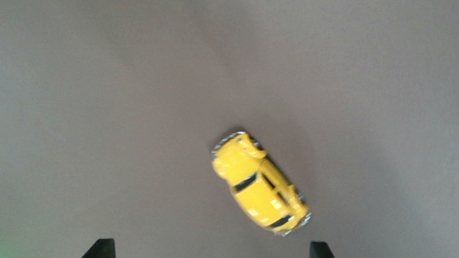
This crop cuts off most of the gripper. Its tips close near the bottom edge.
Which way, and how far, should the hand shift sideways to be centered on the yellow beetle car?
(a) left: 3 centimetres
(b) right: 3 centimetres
b

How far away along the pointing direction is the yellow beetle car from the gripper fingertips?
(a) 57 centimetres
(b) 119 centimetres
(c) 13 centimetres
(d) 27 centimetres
c

